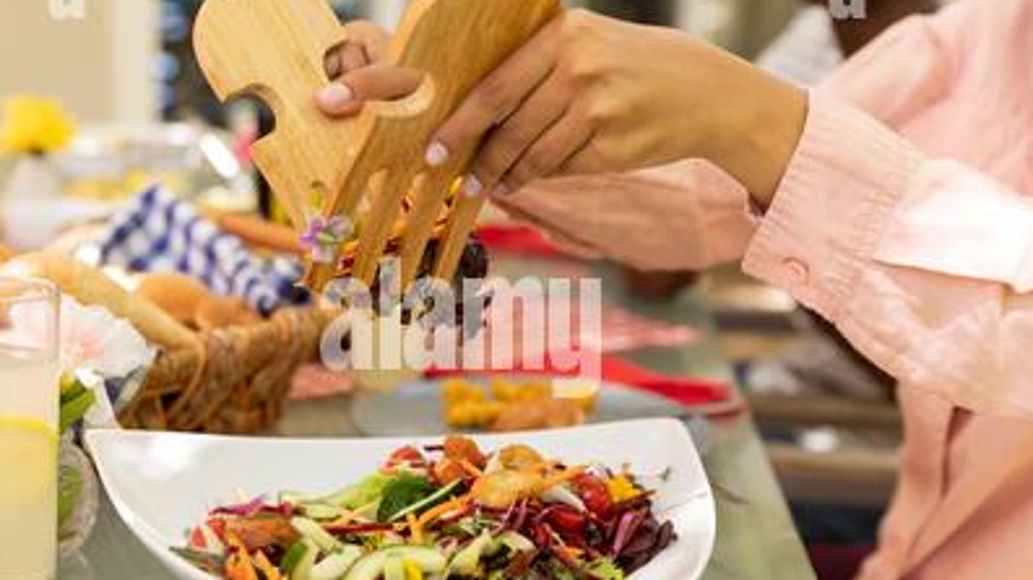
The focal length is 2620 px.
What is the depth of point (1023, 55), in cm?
163.0
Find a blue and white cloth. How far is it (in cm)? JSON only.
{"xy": [196, 253], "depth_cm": 170.8}
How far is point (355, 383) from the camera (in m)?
1.740
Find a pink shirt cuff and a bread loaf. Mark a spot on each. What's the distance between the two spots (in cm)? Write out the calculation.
Pink shirt cuff: at (831, 206), depth ≈ 129.2 cm
Bread loaf: at (100, 295), depth ≈ 144.0 cm
Gap across the image ≈ 38.3 cm
Depth gap = 144.0 - 129.2 = 14.8 cm
Total distance = √(gap across the image² + depth gap²) = √(38.3² + 14.8²) = 41.1 cm
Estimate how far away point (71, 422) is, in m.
1.289
